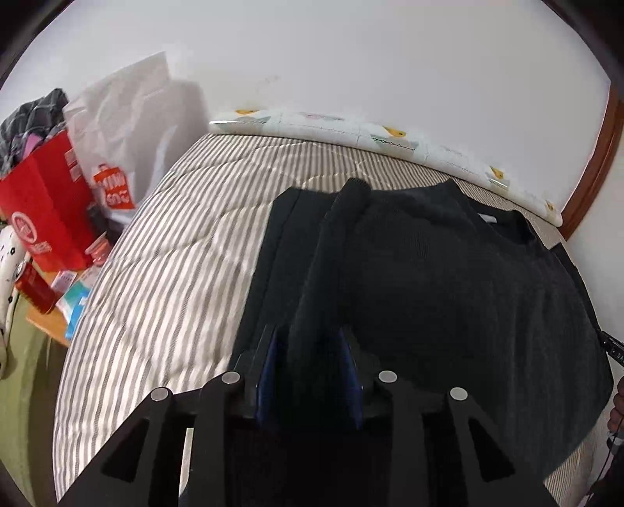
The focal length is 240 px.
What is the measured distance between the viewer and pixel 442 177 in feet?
1.120

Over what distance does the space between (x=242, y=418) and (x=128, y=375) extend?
4.25 inches

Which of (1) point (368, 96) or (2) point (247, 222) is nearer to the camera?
(2) point (247, 222)

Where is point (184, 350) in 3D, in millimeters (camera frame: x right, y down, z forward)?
(-78, 51, 131)

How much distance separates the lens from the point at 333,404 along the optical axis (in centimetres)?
10.7

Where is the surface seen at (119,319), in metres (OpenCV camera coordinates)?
(-0.138, 0.037, 0.132)

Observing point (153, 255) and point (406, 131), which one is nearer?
point (153, 255)

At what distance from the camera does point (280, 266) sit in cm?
15.8

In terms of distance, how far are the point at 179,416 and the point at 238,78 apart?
434 millimetres

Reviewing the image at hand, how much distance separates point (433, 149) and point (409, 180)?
4.51 inches

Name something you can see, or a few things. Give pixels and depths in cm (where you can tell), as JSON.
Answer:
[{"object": "red paper bag", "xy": [51, 203]}, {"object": "white plastic bag", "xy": [125, 129], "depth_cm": 22.9}, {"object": "striped bed cover", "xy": [156, 281], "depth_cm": 15.8}, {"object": "small table", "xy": [47, 320]}]

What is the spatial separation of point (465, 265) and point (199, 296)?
0.224 meters

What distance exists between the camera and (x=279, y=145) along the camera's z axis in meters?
0.316

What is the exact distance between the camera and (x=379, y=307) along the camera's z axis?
0.491 ft

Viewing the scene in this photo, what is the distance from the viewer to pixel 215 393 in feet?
0.221

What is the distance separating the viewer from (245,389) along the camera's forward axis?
0.074 m

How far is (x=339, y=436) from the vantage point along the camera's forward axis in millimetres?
99
